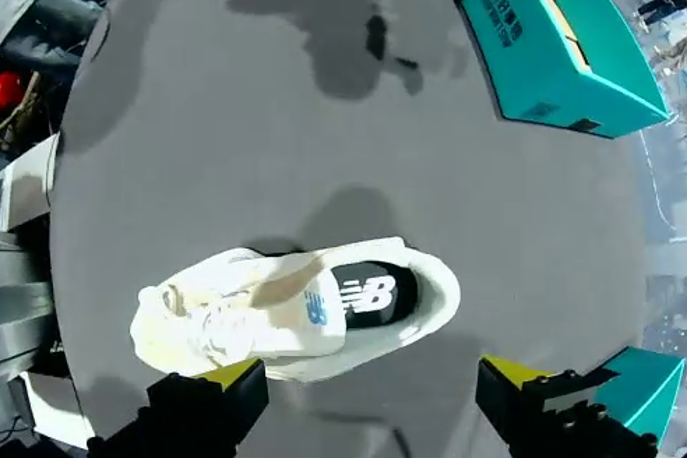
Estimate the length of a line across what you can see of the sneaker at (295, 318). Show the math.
Actual span ≈ 9.2 cm
Opposite edges: (291, 253), (300, 380)
Apparent span = sqrt((300 - 291)^2 + (380 - 253)^2) = 127 px
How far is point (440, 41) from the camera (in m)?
0.316
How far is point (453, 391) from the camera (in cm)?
31.3
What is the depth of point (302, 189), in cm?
28.3
